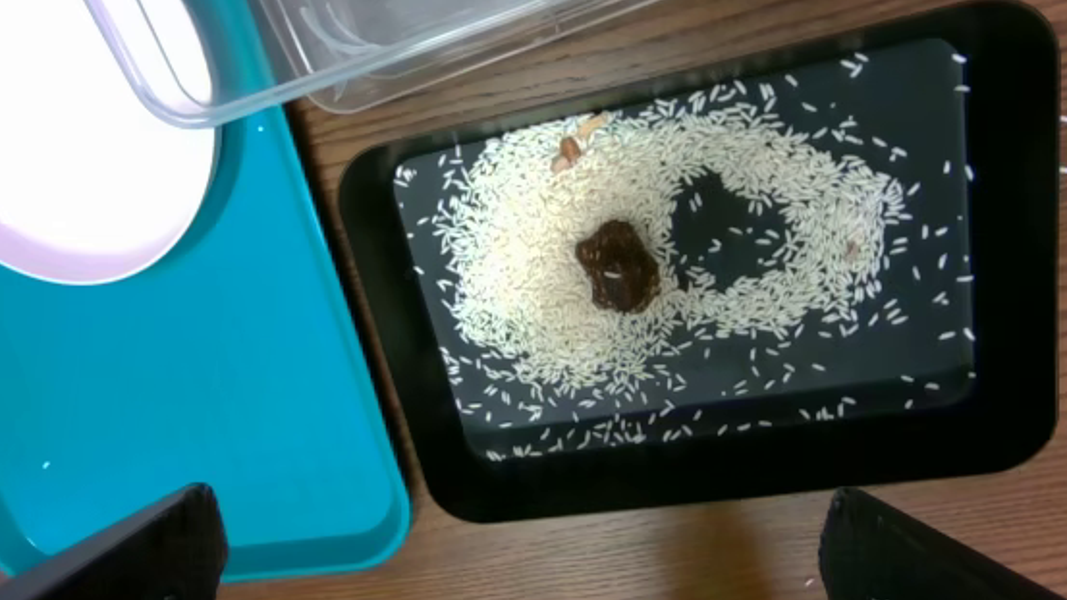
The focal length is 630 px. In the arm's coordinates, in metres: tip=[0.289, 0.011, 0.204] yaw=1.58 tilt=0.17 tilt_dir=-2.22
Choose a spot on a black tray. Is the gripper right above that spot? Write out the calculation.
Black tray: at (981, 427)
Going straight down, the gripper lands at: (582, 226)
Offset right in the picture ~ 0.185 m
Offset up in the picture ~ -0.085 m
Picture right, in the arm's axes = (cos(yaw), sin(yaw)) = (cos(1.58), sin(1.58)) = (-0.009, 1.000)
Picture up, in the arm's axes = (-sin(yaw), cos(yaw)) = (-1.000, -0.009)
Move = offset right * picture right + offset up * picture up = 0.185 * (-0.009, 1.000) + (-0.085) * (-1.000, -0.009) = (0.083, 0.186) m
Goal = tip + move = (0.289, 0.011) + (0.083, 0.186) = (0.372, 0.197) m
Distance to move = sqrt(0.083**2 + 0.186**2) = 0.204 m
Lined up (within 0.02 m)? 0.204 >= 0.02, so no
